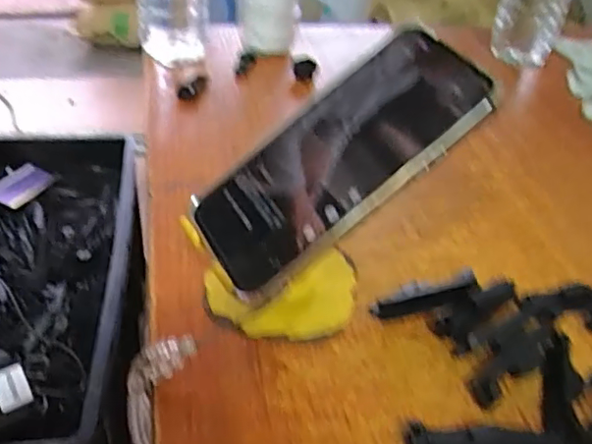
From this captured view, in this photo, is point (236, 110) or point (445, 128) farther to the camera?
point (236, 110)

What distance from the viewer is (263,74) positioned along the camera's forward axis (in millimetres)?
590

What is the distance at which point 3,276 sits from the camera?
0.805 metres

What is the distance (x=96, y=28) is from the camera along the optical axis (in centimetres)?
197.8

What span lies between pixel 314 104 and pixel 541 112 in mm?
382

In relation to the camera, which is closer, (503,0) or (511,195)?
(511,195)

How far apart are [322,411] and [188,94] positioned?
343 millimetres

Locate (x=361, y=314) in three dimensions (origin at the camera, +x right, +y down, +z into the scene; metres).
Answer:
(0.039, 0.055, 0.347)

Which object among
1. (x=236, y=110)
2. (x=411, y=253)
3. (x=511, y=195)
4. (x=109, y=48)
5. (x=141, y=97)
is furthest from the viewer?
(x=109, y=48)

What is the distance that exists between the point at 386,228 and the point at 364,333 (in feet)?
0.329

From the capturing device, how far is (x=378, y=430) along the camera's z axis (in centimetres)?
29.2

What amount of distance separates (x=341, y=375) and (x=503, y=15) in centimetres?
53.6

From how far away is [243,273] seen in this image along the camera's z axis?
0.311 m

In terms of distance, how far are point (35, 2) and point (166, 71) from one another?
201.5 centimetres

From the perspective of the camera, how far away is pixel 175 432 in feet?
0.919

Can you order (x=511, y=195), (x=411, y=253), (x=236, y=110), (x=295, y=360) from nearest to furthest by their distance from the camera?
(x=295, y=360)
(x=411, y=253)
(x=511, y=195)
(x=236, y=110)

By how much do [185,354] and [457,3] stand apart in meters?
0.826

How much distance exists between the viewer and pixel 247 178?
32.1 centimetres

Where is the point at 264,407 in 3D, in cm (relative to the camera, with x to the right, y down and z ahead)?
(-1.6, 9.5, 29.7)

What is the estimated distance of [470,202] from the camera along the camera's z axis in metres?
0.447

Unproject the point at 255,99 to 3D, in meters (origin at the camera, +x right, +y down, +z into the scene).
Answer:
(-0.041, -0.126, 0.596)

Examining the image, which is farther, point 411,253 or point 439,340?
point 411,253

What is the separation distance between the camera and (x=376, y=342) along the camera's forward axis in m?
0.335
